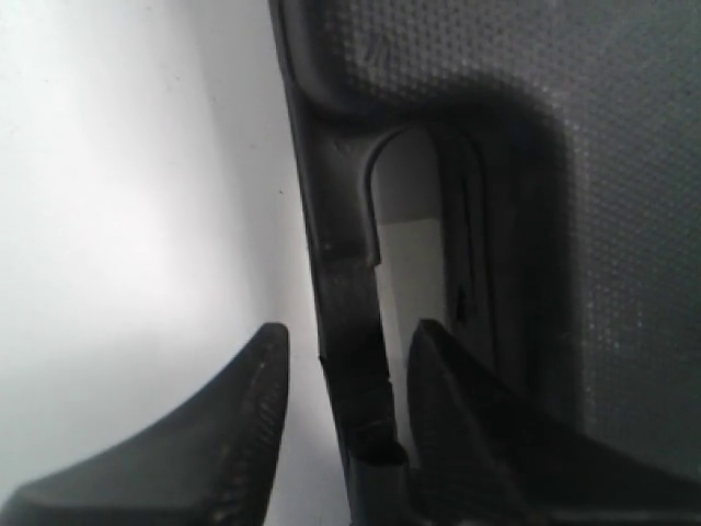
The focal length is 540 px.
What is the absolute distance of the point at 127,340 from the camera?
0.486 ft

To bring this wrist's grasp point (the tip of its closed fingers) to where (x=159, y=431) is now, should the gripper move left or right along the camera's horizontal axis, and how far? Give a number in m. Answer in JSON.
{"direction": "left", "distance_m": 0.027}

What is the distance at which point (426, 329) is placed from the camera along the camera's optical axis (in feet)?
0.370

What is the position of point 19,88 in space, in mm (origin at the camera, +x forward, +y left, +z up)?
(130, 79, 36)

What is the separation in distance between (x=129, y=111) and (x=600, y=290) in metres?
0.116

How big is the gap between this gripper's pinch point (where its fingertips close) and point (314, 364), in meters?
0.042

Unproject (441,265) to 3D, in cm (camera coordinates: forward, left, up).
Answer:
(15.8, -2.7, -0.8)

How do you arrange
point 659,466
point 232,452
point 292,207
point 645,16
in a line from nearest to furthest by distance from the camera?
1. point 232,452
2. point 645,16
3. point 659,466
4. point 292,207

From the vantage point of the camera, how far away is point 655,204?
101 mm

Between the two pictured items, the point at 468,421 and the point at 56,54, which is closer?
the point at 468,421

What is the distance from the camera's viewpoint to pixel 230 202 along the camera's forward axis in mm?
145

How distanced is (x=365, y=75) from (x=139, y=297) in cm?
9.3

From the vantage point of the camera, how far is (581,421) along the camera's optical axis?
0.364 ft

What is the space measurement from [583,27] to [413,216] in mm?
71

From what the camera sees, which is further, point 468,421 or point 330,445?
point 330,445

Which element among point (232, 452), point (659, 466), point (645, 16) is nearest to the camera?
point (232, 452)

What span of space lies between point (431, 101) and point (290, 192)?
0.210ft

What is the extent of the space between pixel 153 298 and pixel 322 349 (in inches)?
2.10

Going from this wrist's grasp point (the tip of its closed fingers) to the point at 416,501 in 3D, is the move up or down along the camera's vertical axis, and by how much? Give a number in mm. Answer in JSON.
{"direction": "down", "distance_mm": 28}

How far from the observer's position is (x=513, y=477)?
0.201ft

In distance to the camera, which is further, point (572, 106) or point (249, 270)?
point (249, 270)

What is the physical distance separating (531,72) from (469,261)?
5.3 centimetres

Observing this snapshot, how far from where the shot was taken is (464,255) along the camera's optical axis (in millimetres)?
134

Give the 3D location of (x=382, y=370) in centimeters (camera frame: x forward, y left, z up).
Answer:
(12.3, -0.8, -3.0)

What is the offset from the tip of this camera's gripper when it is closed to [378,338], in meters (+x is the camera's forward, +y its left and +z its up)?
(0.002, -0.005, 0.010)

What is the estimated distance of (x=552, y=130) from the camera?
94 mm

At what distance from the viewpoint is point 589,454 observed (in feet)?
0.222
